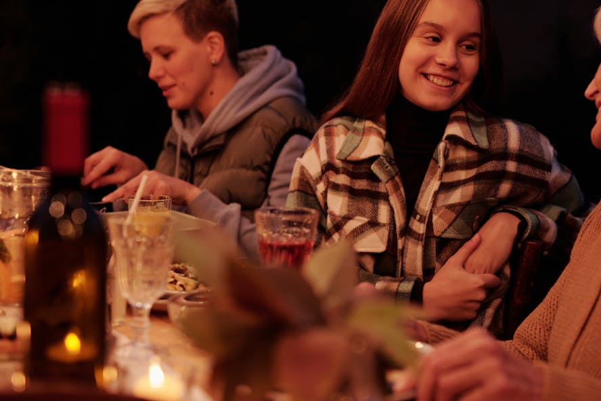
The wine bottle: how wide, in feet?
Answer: 0.3 ft
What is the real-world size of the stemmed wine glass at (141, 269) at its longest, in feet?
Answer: 0.5 ft
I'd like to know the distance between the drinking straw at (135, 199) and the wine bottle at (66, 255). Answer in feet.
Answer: 0.8 ft
